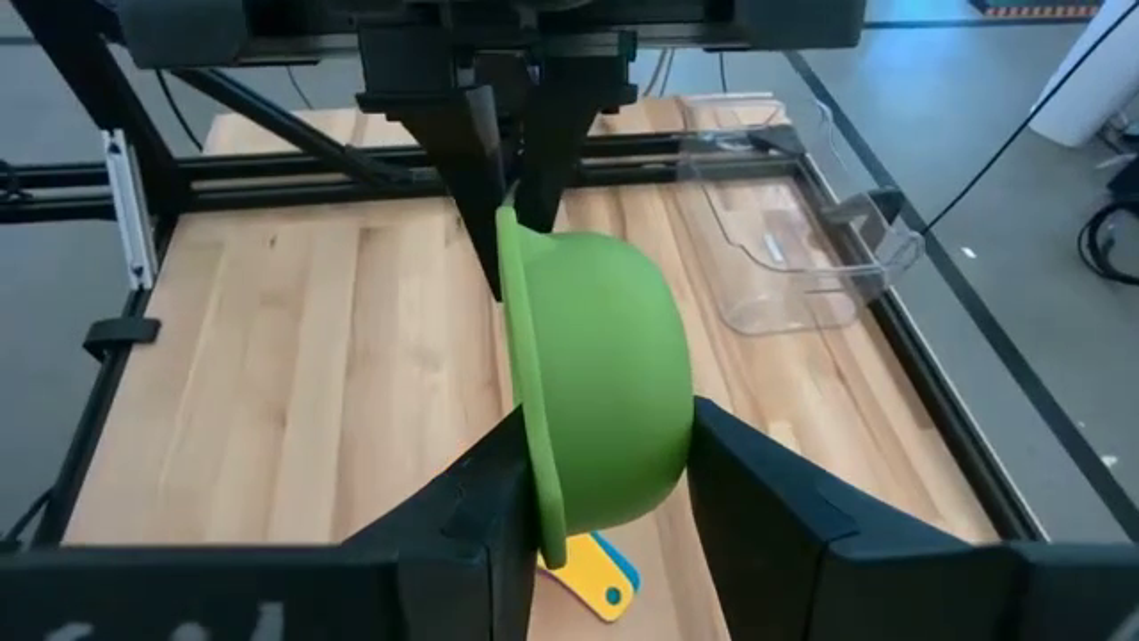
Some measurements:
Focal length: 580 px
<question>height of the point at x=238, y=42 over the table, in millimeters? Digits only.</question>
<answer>380</answer>
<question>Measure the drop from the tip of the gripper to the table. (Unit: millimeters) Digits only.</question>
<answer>362</answer>
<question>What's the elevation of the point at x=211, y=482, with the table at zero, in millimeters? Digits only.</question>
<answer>0</answer>
